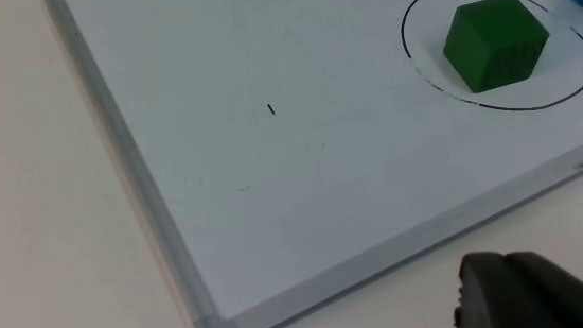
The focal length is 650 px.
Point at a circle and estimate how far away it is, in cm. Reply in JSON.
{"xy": [553, 83], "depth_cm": 51.4}
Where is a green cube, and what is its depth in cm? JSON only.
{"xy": [496, 39], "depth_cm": 47.8}
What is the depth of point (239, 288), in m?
0.41
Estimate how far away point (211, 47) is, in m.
0.56
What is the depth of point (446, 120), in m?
0.49
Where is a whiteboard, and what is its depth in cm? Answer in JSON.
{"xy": [299, 133], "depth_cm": 49.2}
